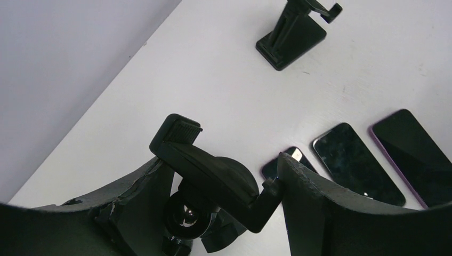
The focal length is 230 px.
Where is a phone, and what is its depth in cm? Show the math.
Position in the image: (421, 164)
Edge pixels: (398, 173), (436, 145)
Size in the image = √((436 − 398)² + (173 − 145)²) = 47 px
Physical size ≈ 7.4 cm
Distance from the camera = focal length × physical size ÷ size in the image = 230 × 7.4 ÷ 47 = 36.2 cm
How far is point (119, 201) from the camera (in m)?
0.074
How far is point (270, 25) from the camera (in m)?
0.435
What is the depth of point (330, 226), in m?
0.070
